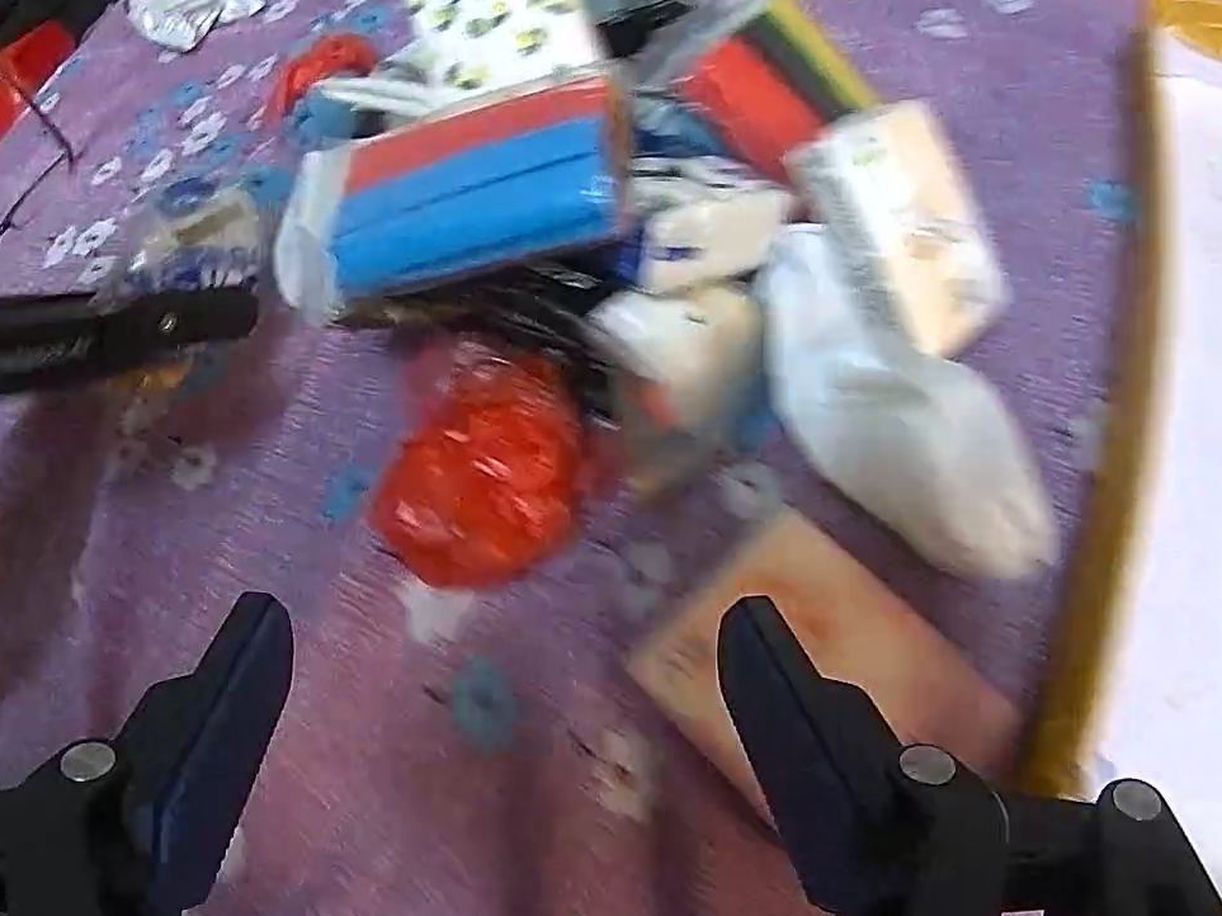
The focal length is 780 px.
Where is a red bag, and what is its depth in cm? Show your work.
Position in the image: (495, 470)
Endpoints: (397, 560), (573, 405)
Apparent size = sqrt((573 - 397)**2 + (560 - 405)**2) = 235 px
True size ~ 6.0 cm
Depth = focal length * true size / apparent size = 780 * 6.0 / 235 = 19.9 cm
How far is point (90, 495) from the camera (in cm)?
27.1
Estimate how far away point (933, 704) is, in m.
0.139
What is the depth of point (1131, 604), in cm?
12.6
